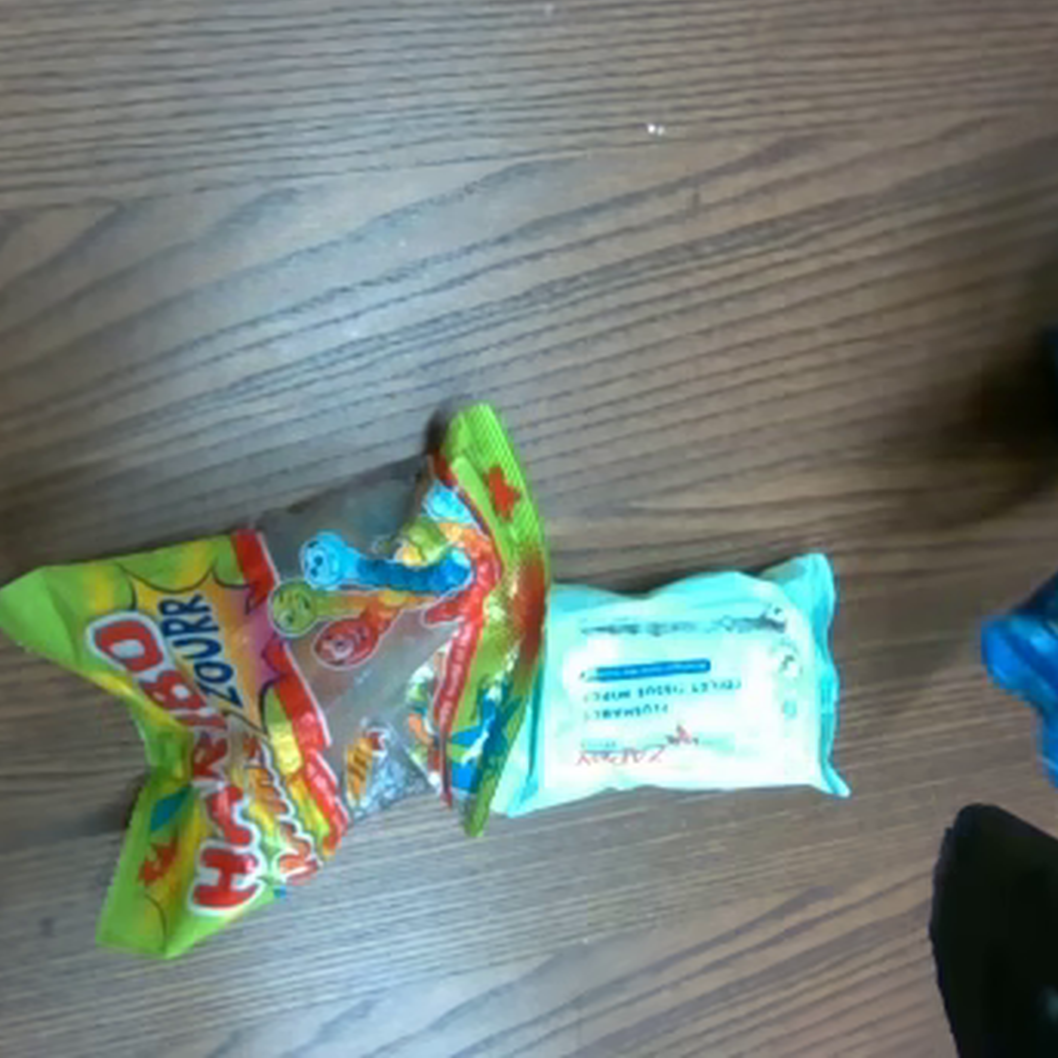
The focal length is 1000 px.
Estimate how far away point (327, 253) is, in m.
0.323
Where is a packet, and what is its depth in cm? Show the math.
Position in the image: (687, 675)
Edge pixels: (660, 591), (671, 784)
Size in the image = √((671 - 660)² + (784 - 591)²) = 193 px
Real size ≈ 6.5 cm
Distance from the camera = focal length · real size / size in the image = 1000 · 6.5 / 193 = 33.7 cm
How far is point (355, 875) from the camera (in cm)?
35.2
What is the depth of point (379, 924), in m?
0.356
